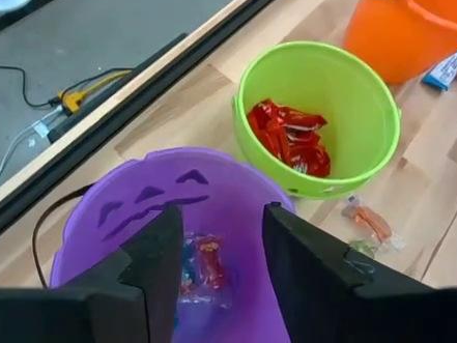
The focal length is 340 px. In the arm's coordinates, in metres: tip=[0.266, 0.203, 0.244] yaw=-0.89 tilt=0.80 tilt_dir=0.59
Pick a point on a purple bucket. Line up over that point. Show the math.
Purple bucket: at (192, 176)
Spot straight below the gripper: (181, 285)
Gap right in the image ≈ 0.003 m
Gap up in the image ≈ 0.078 m
Image right, in the arm's axes = (cos(yaw), sin(yaw)) = (cos(-0.89), sin(-0.89)) = (0.629, -0.777)
Image up, in the arm's axes = (-sin(yaw), cos(yaw)) = (0.777, 0.629)
Move = gap right × image right + gap up × image up = 0.003 × (0.629, -0.777) + 0.078 × (0.777, 0.629) = (0.062, 0.047) m
New position = tip + move = (0.266, 0.203) + (0.062, 0.047) = (0.328, 0.250) m
Length of the move = √(0.062² + 0.047²) = 0.078 m
Lined up to begin with (within 0.02 m)? 0.078 ≥ 0.02, so no
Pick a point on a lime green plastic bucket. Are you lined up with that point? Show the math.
Lime green plastic bucket: at (307, 74)
Spot straight below the gripper: (181, 285)
Gap right in the image ≈ 0.125 m
Gap up in the image ≈ 0.204 m
Image right, in the arm's axes = (cos(yaw), sin(yaw)) = (cos(-0.89), sin(-0.89)) = (0.629, -0.777)
Image up, in the arm's axes = (-sin(yaw), cos(yaw)) = (0.777, 0.629)
Move = gap right × image right + gap up × image up = 0.125 × (0.629, -0.777) + 0.204 × (0.777, 0.629) = (0.237, 0.031) m
New position = tip + move = (0.266, 0.203) + (0.237, 0.031) = (0.503, 0.234) m
Length of the move = √(0.237² + 0.031²) = 0.239 m
Lined up (within 0.02 m)? 0.239 ≥ 0.02, so no
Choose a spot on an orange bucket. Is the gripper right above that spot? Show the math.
Orange bucket: at (403, 37)
Spot straight below the gripper: (181, 285)
Gap right in the image ≈ 0.237 m
Gap up in the image ≈ 0.251 m
Image right, in the arm's axes = (cos(yaw), sin(yaw)) = (cos(-0.89), sin(-0.89)) = (0.629, -0.777)
Image up, in the arm's axes = (-sin(yaw), cos(yaw)) = (0.777, 0.629)
Move = gap right × image right + gap up × image up = 0.237 × (0.629, -0.777) + 0.251 × (0.777, 0.629) = (0.344, -0.026) m
New position = tip + move = (0.266, 0.203) + (0.344, -0.026) = (0.610, 0.177) m
Length of the move = √(0.344² + (-0.026)²) = 0.345 m
Lined up (within 0.02 m)? 0.345 ≥ 0.02, so no
